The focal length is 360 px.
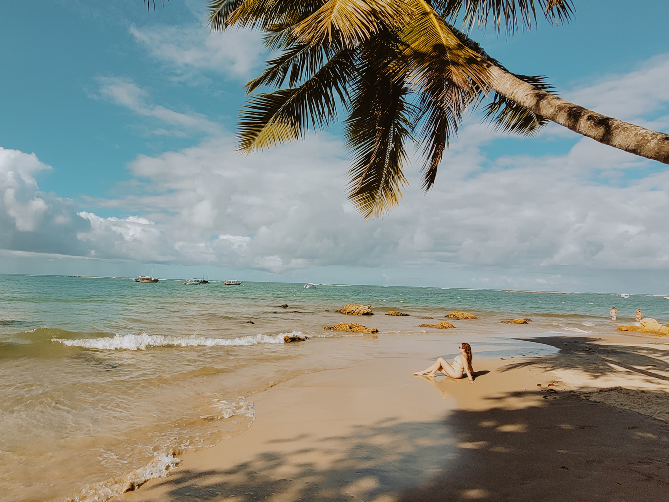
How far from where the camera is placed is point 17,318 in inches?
656

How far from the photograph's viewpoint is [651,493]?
265cm

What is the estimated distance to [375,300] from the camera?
5098 centimetres

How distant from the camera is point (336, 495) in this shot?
2969mm

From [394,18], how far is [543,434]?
17.2 ft

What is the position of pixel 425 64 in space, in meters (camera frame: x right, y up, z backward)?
(1.15, 2.35, -4.48)

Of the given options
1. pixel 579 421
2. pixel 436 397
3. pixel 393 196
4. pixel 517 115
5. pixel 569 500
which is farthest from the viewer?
pixel 393 196

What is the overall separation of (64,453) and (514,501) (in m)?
4.68

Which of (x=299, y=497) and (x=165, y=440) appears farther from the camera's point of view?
(x=165, y=440)

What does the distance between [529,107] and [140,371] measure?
28.5 feet

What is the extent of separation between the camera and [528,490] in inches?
112

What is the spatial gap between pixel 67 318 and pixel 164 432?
16.6 metres

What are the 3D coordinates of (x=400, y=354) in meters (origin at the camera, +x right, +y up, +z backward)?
(1.91, -2.97, -10.14)

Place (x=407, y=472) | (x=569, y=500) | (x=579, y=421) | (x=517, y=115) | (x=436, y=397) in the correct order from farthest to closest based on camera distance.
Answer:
(x=517, y=115)
(x=436, y=397)
(x=579, y=421)
(x=407, y=472)
(x=569, y=500)

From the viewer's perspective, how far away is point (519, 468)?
3.22m

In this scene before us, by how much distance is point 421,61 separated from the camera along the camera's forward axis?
4548mm

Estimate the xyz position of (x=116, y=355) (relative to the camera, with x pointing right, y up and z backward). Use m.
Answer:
(-5.80, -2.80, -9.73)

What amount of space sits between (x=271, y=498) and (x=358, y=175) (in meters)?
5.60

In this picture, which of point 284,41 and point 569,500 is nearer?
point 569,500

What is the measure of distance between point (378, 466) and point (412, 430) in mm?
1120

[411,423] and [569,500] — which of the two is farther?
[411,423]

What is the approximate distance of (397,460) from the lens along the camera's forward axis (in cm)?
356

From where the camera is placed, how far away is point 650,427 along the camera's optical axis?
3.96 metres
